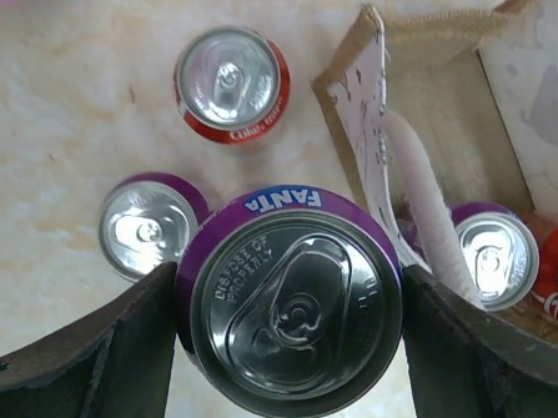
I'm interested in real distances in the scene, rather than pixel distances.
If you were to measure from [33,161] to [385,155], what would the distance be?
282 millimetres

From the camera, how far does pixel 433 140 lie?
37.1cm

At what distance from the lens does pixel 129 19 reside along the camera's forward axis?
1.211 ft

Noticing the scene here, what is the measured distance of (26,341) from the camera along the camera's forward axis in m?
0.378

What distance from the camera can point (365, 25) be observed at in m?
0.223

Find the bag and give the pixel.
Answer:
(421, 54)

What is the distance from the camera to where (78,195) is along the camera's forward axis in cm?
37.4

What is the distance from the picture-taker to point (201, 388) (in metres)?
0.380

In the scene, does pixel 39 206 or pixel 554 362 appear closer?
pixel 554 362

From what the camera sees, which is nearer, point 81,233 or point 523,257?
point 523,257

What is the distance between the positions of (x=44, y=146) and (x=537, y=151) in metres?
0.367

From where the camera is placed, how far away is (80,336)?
0.300ft

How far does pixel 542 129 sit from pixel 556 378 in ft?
1.034

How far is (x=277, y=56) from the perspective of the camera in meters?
0.265

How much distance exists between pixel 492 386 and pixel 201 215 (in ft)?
0.677

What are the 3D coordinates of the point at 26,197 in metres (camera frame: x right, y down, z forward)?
(-0.192, -0.009, 0.374)

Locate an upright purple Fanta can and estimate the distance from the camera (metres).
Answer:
(290, 303), 0.125 metres

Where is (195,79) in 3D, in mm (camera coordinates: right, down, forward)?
(-44, -69, 259)

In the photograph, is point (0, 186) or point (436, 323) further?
point (0, 186)
